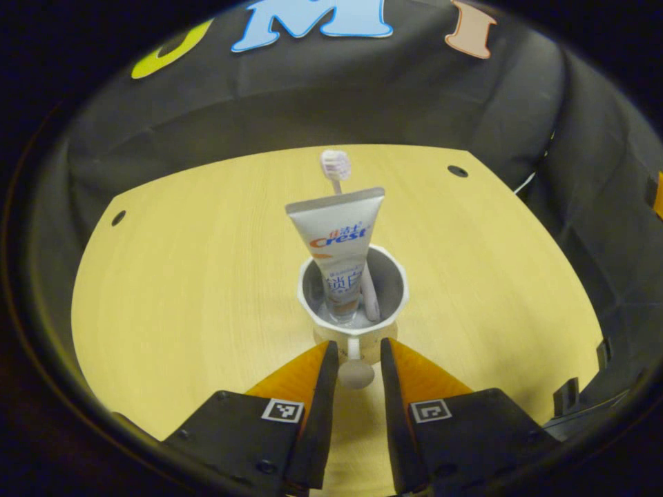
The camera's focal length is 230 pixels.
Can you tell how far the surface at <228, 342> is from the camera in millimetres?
231 millimetres
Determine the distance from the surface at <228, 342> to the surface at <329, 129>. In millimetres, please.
552 millimetres
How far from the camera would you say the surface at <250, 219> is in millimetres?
366 millimetres
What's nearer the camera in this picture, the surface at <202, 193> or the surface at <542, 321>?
The surface at <542, 321>
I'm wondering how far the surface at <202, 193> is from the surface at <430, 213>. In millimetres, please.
487 millimetres
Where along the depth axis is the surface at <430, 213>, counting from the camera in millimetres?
377 millimetres
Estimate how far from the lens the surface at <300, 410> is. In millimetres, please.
61 millimetres
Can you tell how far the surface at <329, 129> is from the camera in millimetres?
490 millimetres
